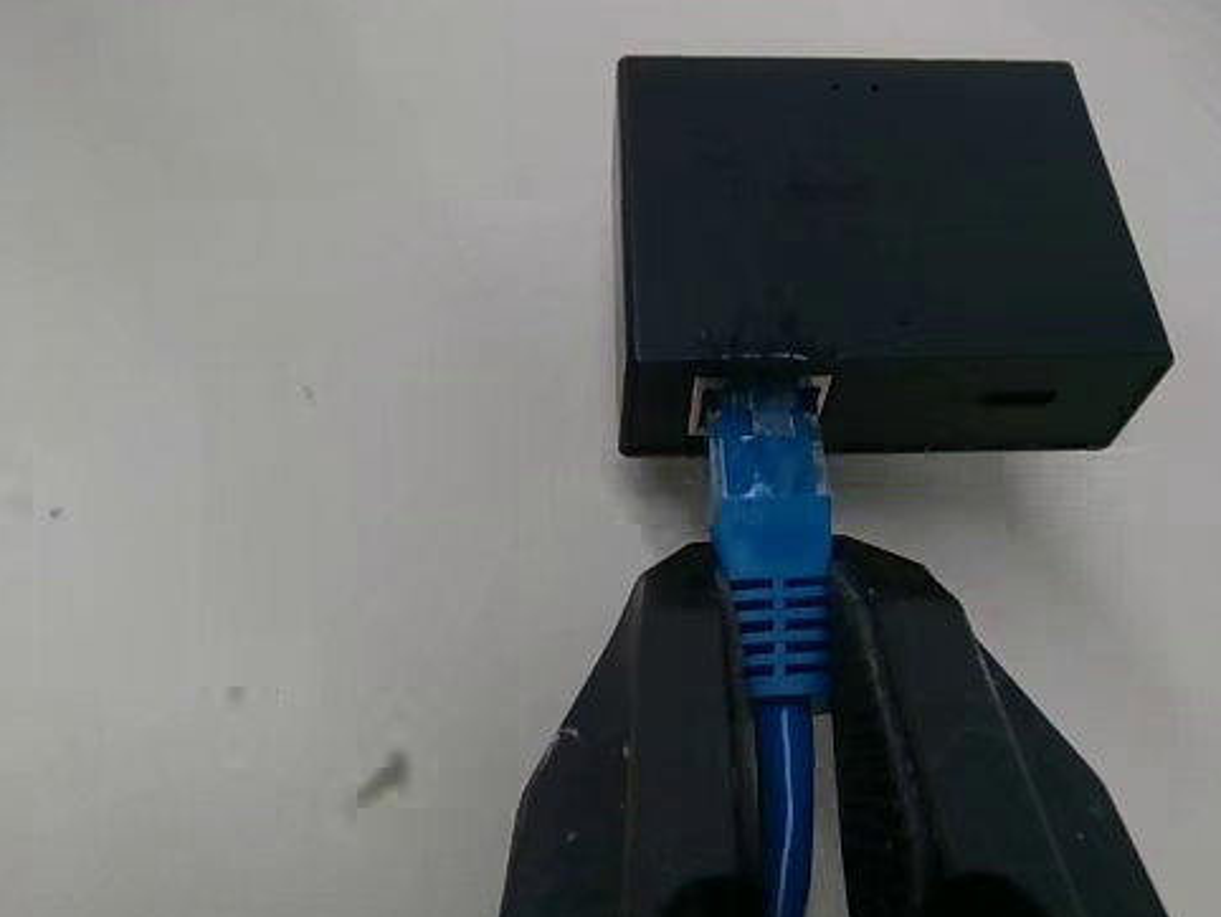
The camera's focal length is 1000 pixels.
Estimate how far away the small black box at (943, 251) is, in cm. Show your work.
True size ≈ 5.2 cm
Opposite edges: (622, 257), (1134, 249)
Size in pixels = √((1134 − 622)² + (257 − 249)²) = 512 px
Depth = focal length × true size ÷ size in pixels = 1000 × 5.2 ÷ 512 = 10.2 cm
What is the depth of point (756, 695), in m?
0.09
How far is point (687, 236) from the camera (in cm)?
9.8
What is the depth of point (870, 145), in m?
0.10
